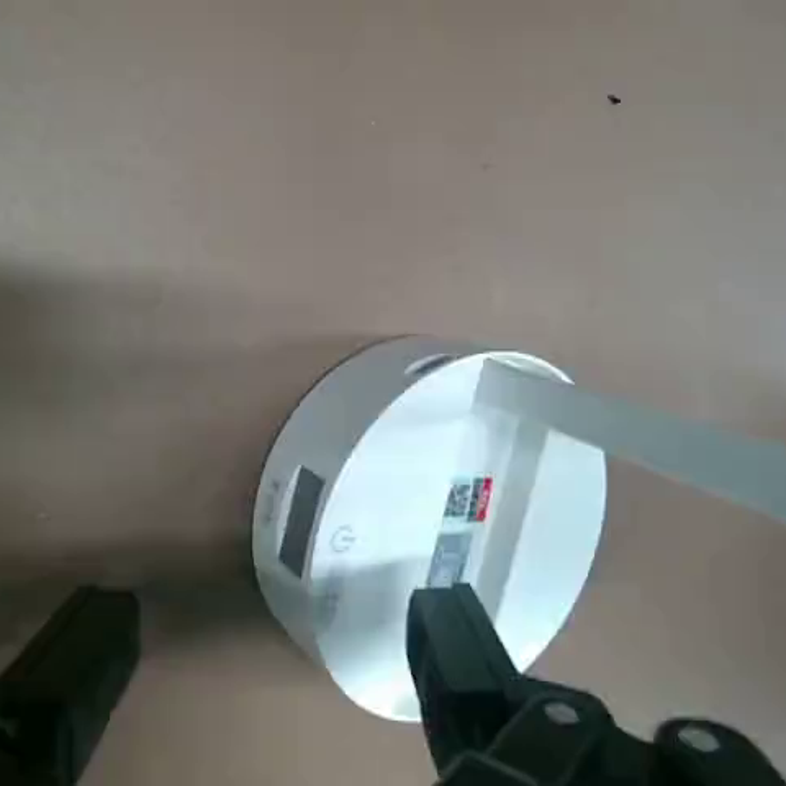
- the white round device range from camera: 17 cm
